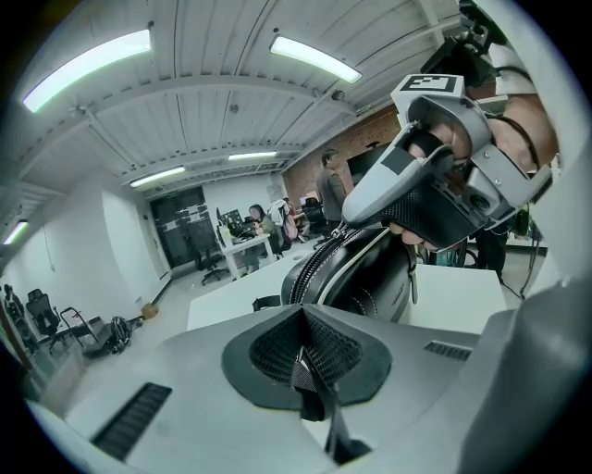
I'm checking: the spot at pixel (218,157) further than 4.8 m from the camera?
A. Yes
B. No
B
